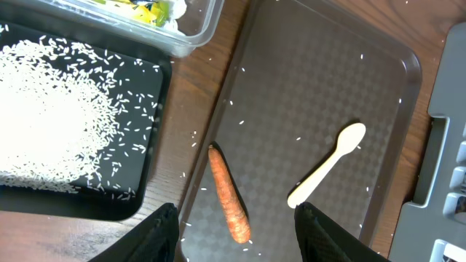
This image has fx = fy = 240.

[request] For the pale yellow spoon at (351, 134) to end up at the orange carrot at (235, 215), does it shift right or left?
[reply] left
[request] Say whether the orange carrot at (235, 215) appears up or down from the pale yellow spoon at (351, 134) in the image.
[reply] down
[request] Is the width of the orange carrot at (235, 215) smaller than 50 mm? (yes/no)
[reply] yes
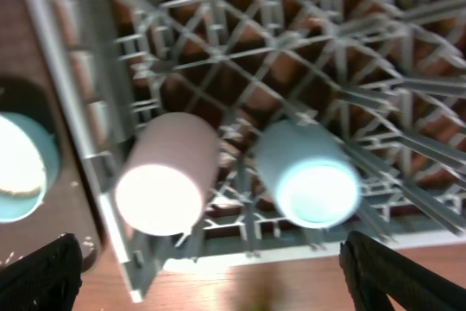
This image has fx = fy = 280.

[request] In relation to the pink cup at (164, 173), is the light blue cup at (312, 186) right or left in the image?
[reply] right
